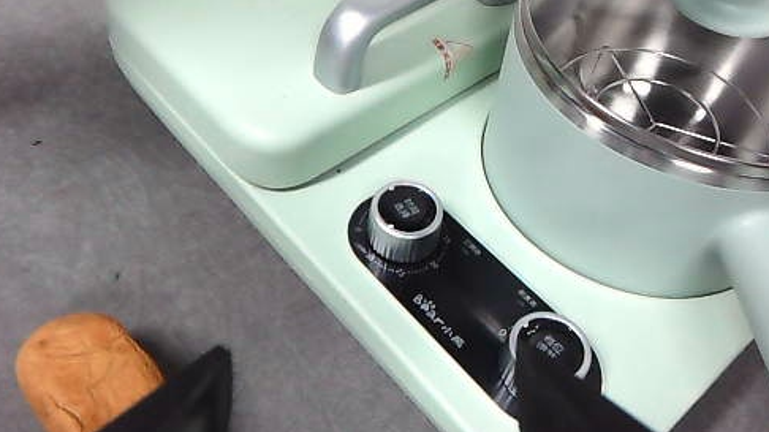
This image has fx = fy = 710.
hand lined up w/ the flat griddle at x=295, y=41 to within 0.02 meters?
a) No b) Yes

a

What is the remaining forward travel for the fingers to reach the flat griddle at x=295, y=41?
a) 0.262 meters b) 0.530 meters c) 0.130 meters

a

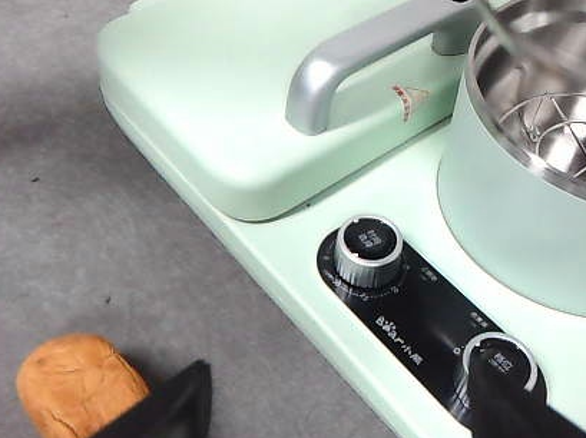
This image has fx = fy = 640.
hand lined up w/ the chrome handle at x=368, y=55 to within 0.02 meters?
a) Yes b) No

b

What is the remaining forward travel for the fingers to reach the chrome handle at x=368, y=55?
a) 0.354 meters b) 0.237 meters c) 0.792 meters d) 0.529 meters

b

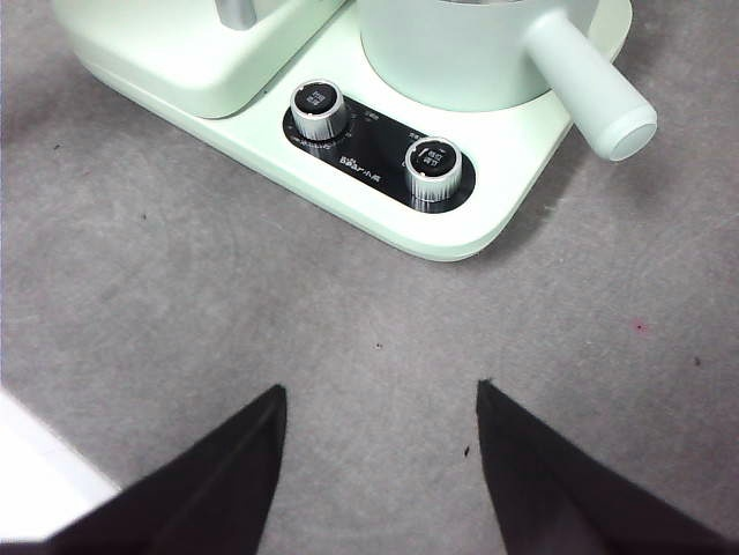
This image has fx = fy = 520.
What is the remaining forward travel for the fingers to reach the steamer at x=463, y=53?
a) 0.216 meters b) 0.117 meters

a

